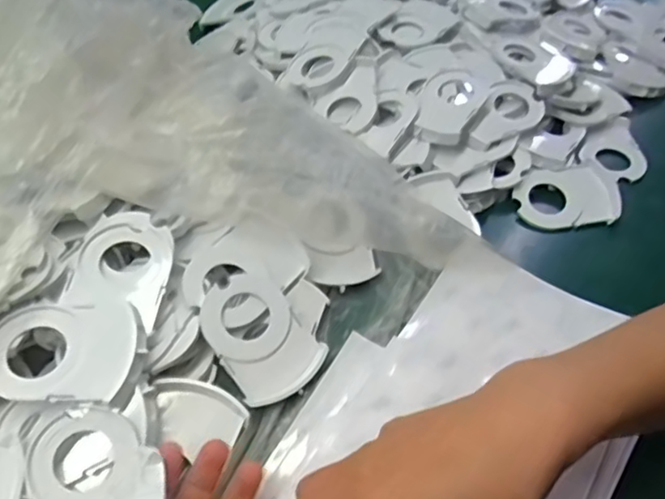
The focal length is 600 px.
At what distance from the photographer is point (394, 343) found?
1.263ft

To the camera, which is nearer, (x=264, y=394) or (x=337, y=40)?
(x=264, y=394)

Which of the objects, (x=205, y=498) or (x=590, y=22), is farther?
(x=590, y=22)

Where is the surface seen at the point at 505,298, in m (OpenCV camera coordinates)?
(0.117, 0.033, 0.398)

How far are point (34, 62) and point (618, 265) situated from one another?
1.346ft

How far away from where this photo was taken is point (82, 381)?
32.6 cm

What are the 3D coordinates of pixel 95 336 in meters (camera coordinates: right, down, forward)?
(-0.129, 0.048, 0.340)

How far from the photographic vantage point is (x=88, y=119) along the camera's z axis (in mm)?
388

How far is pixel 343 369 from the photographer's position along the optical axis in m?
0.377

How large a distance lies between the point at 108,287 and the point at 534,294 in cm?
26.8

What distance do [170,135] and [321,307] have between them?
6.62 inches

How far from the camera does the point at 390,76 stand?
0.501 meters

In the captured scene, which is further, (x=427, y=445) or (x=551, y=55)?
(x=551, y=55)

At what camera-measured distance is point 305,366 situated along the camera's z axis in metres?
0.373

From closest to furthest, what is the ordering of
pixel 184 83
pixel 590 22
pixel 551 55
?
pixel 184 83, pixel 551 55, pixel 590 22

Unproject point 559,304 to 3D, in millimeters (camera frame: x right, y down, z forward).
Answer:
(151, 37, 393)

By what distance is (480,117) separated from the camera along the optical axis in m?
0.484

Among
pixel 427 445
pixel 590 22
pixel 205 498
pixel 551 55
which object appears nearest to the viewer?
pixel 427 445

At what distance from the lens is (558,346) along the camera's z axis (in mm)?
380

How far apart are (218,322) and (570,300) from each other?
0.229 m

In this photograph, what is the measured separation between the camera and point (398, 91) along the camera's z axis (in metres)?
0.490

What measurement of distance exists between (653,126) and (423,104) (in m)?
0.220

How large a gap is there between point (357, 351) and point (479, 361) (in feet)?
0.255
